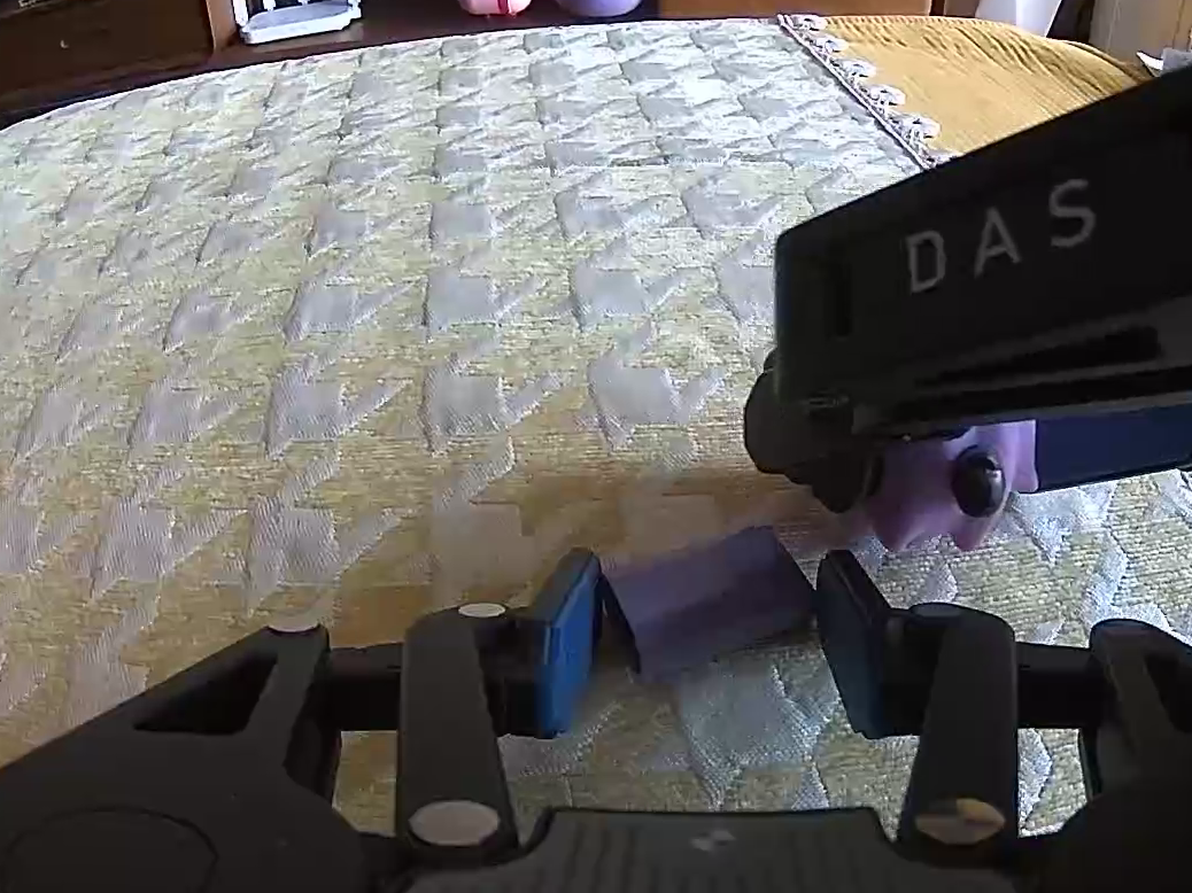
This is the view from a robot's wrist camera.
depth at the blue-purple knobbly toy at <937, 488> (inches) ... 5.7
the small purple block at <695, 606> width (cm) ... 2.0
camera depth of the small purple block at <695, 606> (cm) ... 14.2
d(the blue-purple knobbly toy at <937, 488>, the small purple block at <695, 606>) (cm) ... 4.6
